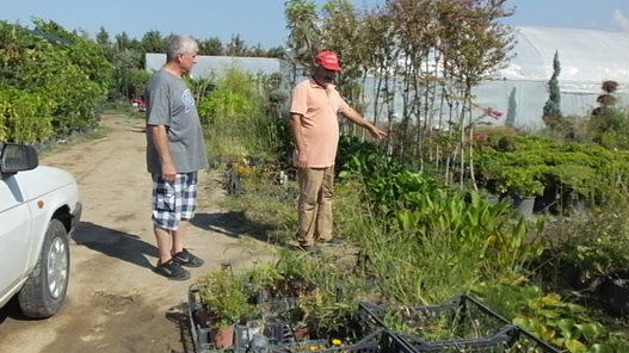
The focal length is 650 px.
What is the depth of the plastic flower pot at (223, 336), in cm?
389.8
